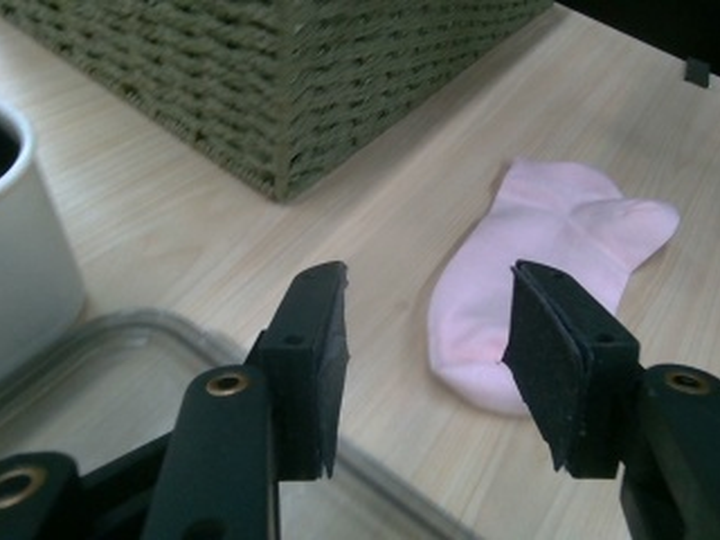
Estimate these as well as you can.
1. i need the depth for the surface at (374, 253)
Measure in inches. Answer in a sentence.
The camera sees the surface at (374, 253) at a depth of 9.2 inches.
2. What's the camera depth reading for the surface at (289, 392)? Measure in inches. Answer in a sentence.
The surface at (289, 392) has a depth from the camera of 2.9 inches.
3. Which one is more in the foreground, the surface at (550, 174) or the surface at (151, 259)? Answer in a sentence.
Of the surface at (550, 174) and the surface at (151, 259), nearest the camera position is the surface at (151, 259).
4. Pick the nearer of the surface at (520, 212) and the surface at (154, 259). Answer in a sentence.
Of the surface at (520, 212) and the surface at (154, 259), the lower depth value goes to the surface at (154, 259).
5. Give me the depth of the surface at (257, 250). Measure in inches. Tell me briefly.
The surface at (257, 250) is at a depth of 8.8 inches.
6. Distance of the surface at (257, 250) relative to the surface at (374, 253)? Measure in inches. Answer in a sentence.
Measured point to point, the surface at (374, 253) and the surface at (257, 250) are 2.1 inches apart.
